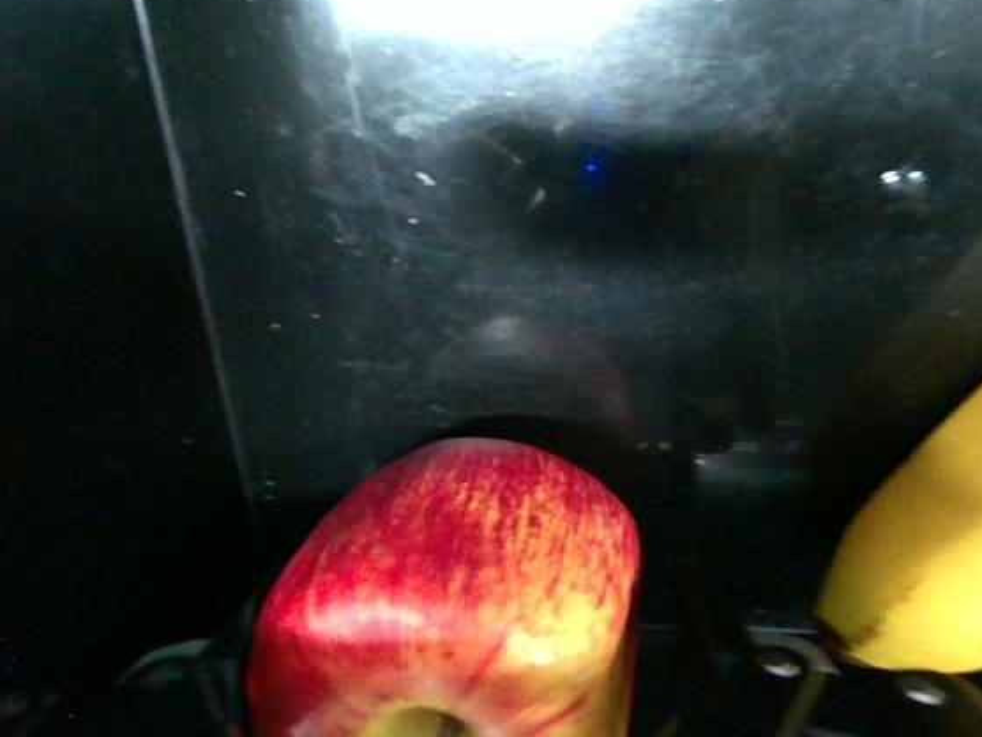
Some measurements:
(1) After swapping the banana with the apple, is the banana on the right or left side of the apple, as seen by the camera?
A: right
B: left
Solution: B
(2) Viewed from the camera, which direction does the banana move if it trades places with the apple: right or left?
A: left
B: right
Solution: A
